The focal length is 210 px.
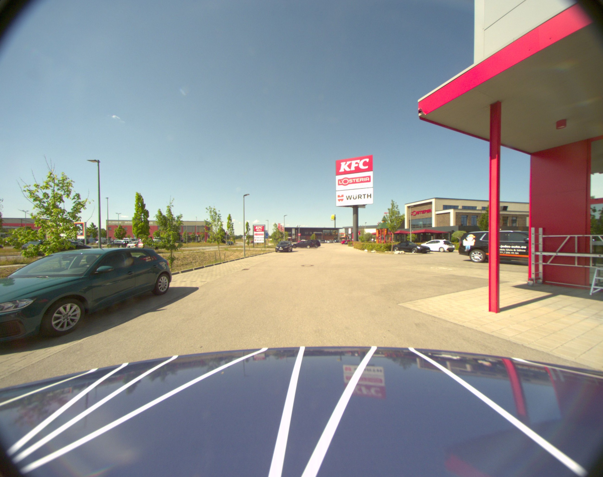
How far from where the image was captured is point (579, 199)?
18.7 ft

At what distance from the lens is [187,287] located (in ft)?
25.1

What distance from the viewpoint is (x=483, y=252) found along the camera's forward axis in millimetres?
12888

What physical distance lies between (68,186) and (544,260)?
17.7 meters

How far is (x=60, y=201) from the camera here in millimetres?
8331

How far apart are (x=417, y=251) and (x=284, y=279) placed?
62.0ft

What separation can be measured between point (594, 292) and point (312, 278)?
25.1 feet

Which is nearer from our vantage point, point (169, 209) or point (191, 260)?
point (169, 209)

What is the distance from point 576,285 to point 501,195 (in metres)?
4.37

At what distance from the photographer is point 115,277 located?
15.5ft

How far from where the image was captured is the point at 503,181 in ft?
13.1

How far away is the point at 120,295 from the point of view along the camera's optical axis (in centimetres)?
481

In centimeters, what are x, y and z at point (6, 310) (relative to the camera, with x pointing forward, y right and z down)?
(309, -432, 101)

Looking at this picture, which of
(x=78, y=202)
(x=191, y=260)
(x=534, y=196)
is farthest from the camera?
(x=191, y=260)

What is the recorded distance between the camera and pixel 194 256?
23575mm

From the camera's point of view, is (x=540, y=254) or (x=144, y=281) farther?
(x=540, y=254)

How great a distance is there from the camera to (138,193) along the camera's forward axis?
23174 mm

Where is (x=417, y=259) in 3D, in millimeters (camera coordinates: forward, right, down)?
(16621, 8968, 1444)

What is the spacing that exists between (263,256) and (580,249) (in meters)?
19.4

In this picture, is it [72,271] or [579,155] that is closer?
[72,271]

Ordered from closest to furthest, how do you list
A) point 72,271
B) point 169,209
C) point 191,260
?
1. point 72,271
2. point 169,209
3. point 191,260

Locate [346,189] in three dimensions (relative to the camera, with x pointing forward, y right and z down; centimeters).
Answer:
(4728, 981, -1132)

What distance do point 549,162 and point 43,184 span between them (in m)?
18.0
